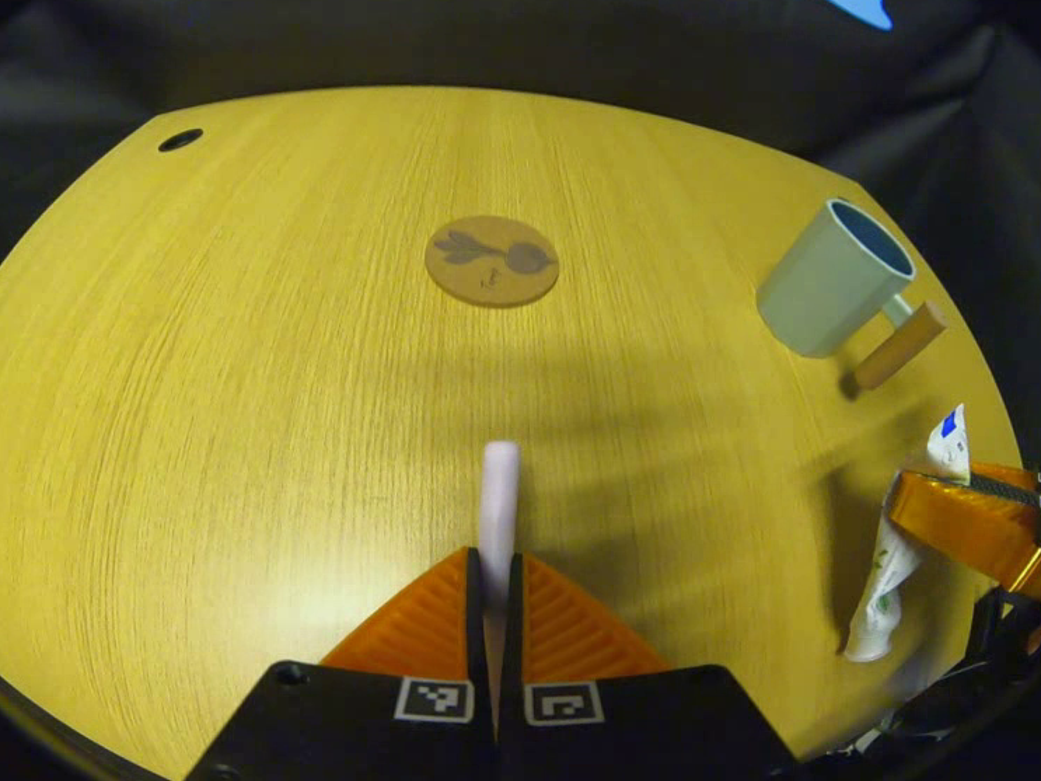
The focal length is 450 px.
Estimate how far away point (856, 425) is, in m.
0.244
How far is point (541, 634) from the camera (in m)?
0.095
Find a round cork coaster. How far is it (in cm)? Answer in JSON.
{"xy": [492, 261], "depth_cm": 26.6}
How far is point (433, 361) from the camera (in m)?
0.224
